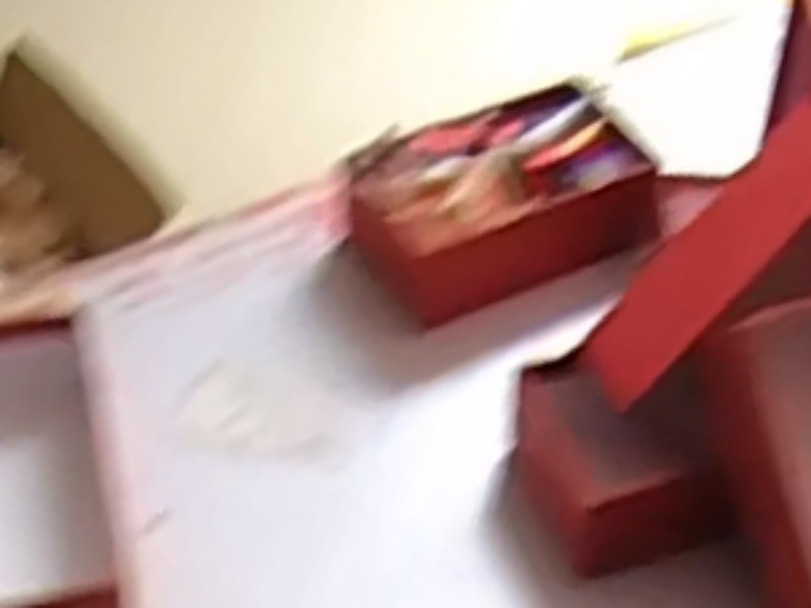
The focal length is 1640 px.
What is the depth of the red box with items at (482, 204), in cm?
87.8
